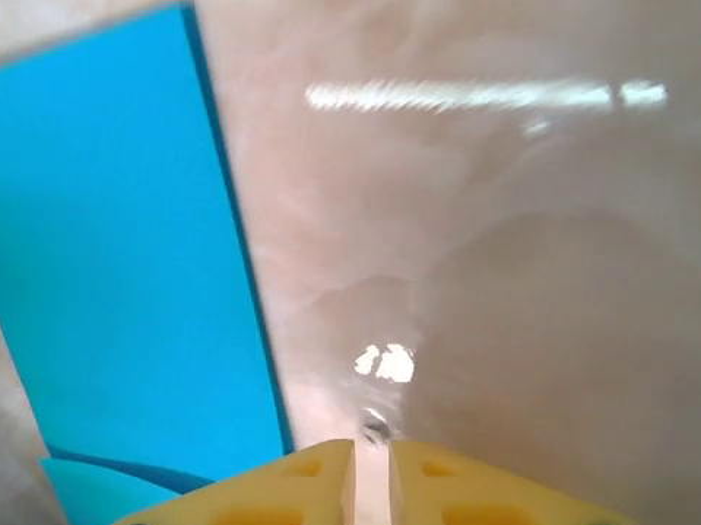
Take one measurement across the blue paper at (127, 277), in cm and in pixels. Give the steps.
Physical span ≈ 10.0 cm
Opposite edges: (50, 50), (197, 479)
Span in the image = √((197 - 50)² + (479 - 50)²) = 453 px
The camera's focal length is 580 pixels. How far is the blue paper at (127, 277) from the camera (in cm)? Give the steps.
Distance from the camera = focal length × physical span / span in the image = 580 × 10.0 / 453 = 12.8 cm
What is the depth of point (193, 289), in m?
0.12
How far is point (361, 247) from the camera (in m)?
0.09
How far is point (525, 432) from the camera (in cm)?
8.7
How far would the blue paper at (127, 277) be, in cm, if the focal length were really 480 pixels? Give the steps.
Distance from the camera = focal length × physical span / span in the image = 480 × 10.0 / 453 = 10.6 cm
